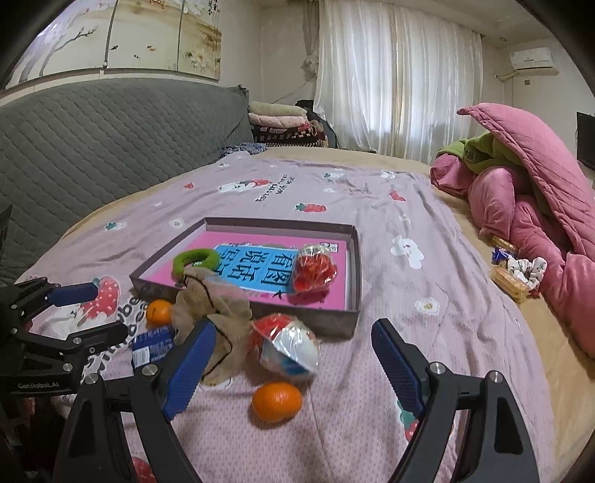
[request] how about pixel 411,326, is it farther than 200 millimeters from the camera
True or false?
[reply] true
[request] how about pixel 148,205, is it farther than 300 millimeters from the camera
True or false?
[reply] true
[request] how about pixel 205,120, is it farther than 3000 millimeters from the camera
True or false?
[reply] false
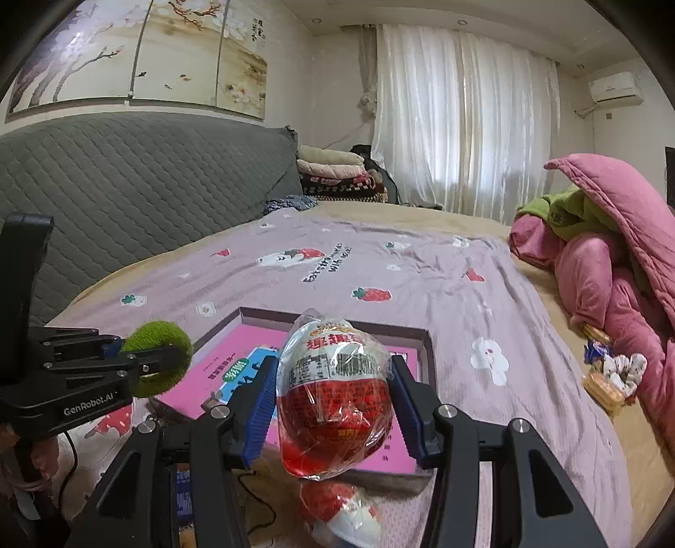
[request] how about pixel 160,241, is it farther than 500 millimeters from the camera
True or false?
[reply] true
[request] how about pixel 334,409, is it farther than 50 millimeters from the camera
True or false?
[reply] true
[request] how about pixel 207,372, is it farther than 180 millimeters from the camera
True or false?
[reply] true
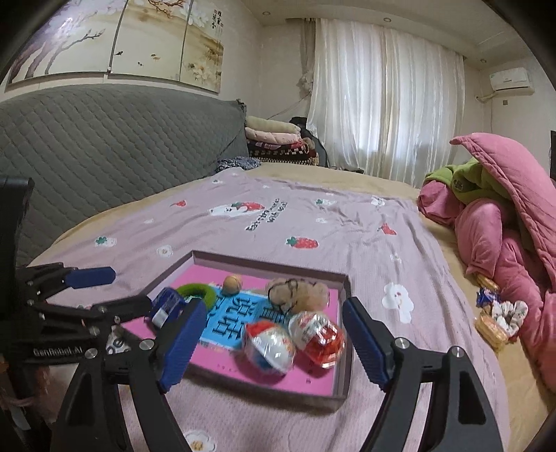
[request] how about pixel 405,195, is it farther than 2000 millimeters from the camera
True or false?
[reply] false
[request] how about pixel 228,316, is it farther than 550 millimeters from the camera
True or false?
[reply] false
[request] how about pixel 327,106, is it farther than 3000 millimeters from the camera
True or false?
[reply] false
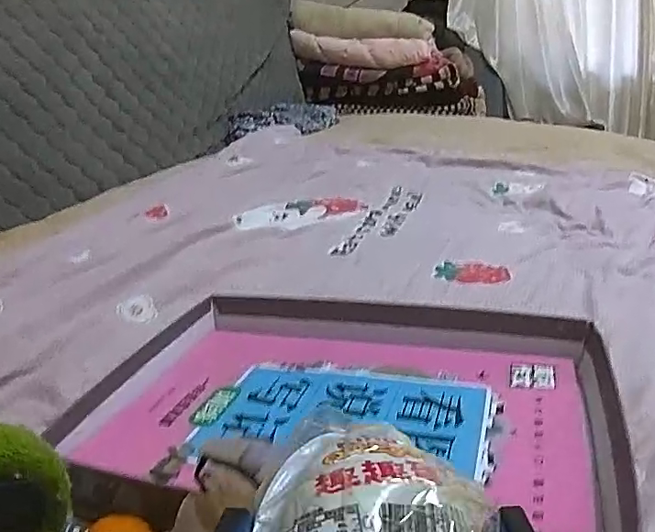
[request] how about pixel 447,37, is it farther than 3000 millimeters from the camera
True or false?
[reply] false
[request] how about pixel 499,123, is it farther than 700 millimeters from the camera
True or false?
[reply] true
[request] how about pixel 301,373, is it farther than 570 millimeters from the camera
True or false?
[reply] false
